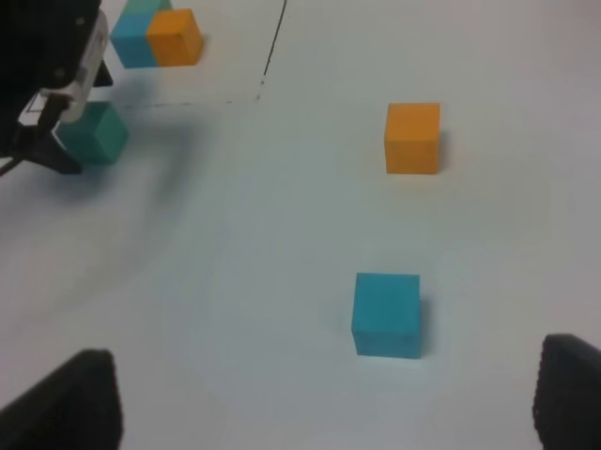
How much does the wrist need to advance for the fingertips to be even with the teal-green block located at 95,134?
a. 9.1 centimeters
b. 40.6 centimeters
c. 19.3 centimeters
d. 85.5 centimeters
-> b. 40.6 centimeters
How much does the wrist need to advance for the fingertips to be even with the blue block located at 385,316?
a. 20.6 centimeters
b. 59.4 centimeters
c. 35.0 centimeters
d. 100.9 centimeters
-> a. 20.6 centimeters
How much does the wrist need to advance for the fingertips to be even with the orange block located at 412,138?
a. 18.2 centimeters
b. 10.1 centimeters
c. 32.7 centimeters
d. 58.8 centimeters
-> c. 32.7 centimeters
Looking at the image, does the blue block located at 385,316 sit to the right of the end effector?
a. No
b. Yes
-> b. Yes
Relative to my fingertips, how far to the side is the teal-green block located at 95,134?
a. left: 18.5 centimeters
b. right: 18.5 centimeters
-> a. left: 18.5 centimeters
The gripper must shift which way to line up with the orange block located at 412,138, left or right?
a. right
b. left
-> a. right
